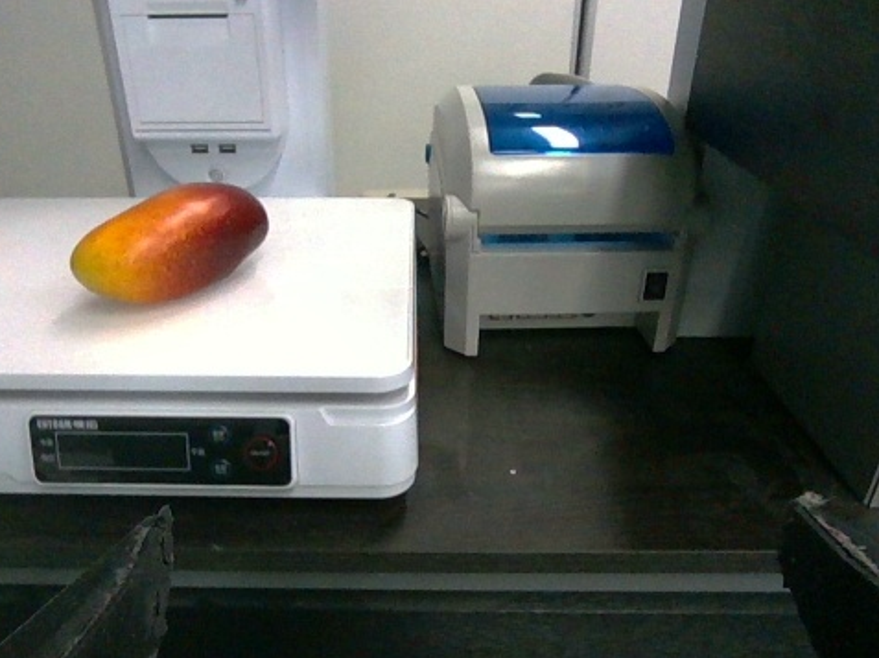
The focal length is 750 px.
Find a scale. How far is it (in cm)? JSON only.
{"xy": [19, 325], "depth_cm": 40.9}
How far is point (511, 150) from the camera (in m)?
0.494
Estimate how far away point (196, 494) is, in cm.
41.4
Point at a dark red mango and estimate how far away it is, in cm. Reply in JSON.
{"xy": [168, 242], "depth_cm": 40.7}
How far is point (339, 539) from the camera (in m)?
0.389
